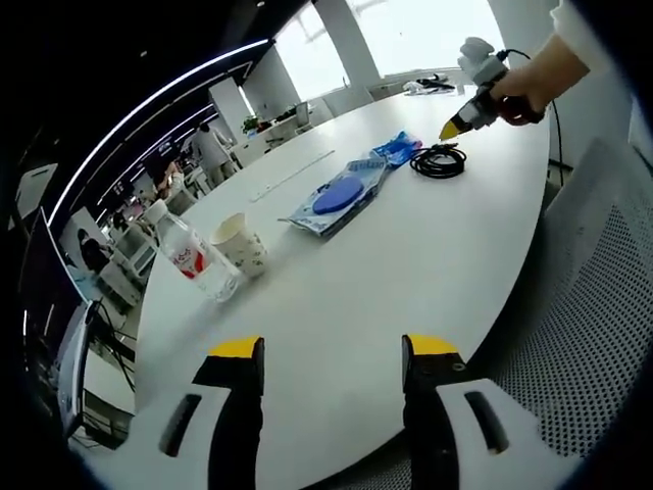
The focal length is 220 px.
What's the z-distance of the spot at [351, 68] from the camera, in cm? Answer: Around 249.6cm.
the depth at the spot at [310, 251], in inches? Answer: Around 12.0in.
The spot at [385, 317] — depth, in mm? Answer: Around 191mm.
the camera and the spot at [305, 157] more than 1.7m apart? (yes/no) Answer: No.
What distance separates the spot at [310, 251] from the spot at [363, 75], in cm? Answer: Around 331.5cm.
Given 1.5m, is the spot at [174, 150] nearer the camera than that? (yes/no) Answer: No.
